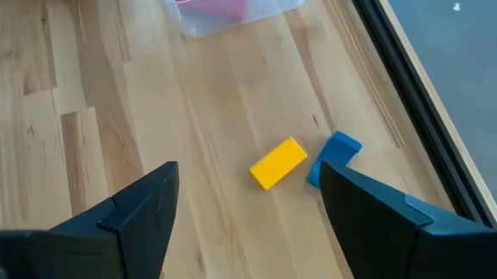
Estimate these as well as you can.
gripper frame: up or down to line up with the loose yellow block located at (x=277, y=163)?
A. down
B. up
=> A.
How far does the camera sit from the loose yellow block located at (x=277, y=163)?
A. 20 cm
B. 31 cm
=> B.
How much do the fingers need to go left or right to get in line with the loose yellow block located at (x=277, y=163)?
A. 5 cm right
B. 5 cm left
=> A.
